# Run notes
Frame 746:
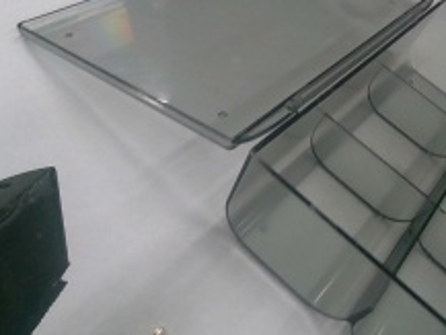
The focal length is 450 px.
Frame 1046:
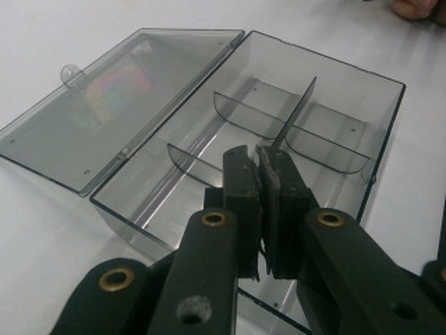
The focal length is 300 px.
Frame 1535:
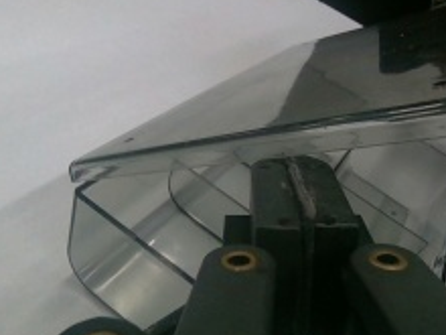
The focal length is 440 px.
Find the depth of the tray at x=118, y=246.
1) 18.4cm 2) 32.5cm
1
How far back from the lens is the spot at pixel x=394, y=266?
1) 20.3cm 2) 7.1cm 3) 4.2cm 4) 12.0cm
2
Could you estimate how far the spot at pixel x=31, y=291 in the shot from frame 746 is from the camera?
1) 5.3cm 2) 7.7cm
2
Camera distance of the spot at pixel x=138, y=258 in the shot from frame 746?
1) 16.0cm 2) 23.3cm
1
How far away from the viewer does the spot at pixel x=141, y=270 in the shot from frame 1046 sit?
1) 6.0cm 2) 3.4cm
1
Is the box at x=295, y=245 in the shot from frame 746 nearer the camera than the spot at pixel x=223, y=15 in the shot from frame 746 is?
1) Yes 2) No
1
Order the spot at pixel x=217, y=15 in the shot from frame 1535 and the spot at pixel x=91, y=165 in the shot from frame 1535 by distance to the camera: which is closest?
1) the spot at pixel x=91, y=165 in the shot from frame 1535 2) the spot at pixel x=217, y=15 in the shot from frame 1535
1
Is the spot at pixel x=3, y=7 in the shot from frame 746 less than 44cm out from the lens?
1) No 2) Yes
2
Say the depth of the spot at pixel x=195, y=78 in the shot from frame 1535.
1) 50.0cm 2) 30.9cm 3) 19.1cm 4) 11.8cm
2
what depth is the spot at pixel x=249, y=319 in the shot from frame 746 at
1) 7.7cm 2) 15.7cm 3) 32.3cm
2
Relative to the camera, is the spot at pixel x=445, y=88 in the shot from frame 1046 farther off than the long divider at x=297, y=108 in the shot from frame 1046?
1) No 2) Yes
2
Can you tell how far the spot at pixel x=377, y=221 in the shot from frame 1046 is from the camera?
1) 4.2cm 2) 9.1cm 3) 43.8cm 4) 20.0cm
4
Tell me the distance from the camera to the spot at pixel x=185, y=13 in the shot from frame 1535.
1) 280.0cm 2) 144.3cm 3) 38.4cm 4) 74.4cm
3
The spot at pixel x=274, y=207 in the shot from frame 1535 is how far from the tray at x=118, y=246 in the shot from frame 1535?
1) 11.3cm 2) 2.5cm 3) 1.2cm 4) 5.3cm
1
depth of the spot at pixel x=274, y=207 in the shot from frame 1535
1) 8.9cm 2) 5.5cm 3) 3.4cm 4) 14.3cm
1
